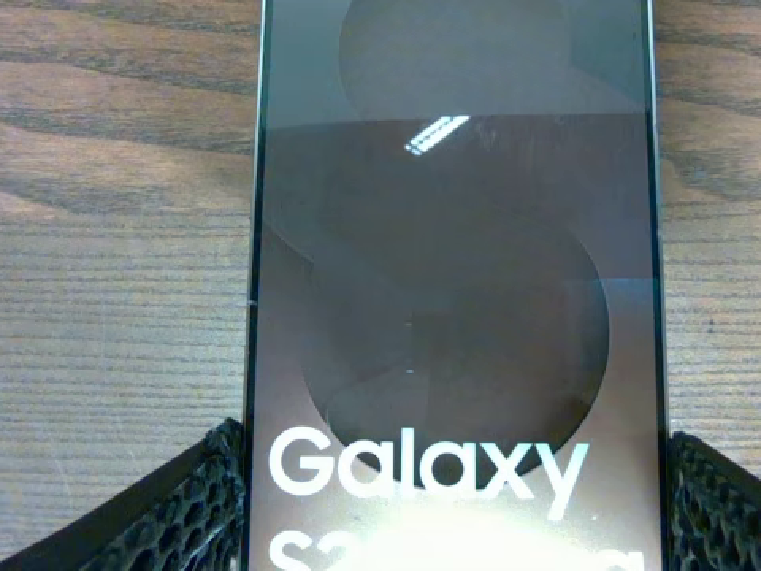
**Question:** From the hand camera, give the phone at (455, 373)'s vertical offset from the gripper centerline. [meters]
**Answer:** up by 0.018 m

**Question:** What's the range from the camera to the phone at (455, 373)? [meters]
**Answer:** 0.091 m

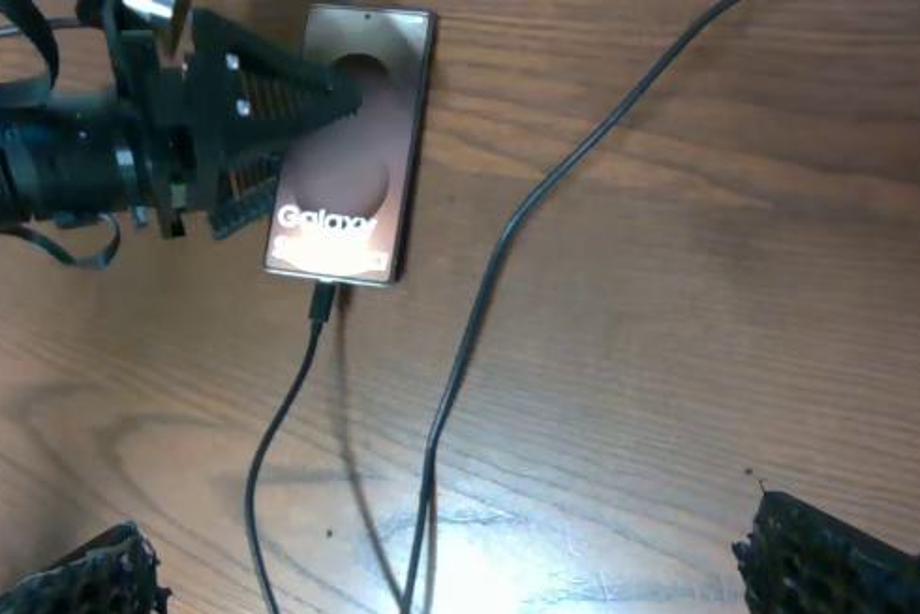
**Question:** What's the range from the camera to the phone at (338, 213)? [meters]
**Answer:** 0.357 m

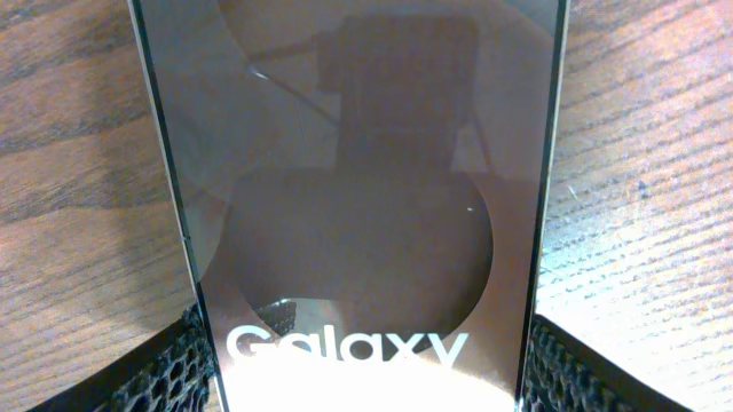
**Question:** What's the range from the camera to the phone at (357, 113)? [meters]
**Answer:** 0.075 m

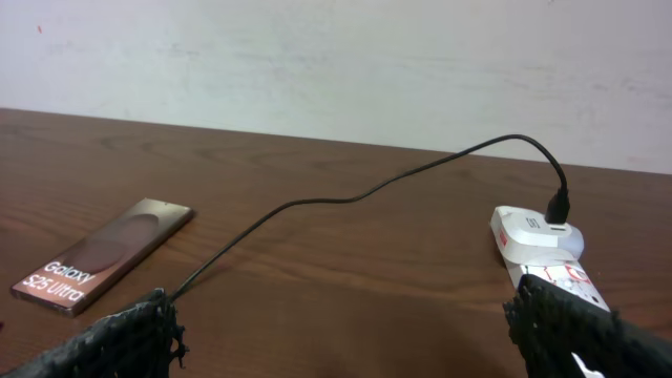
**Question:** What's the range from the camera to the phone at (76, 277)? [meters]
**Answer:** 0.317 m

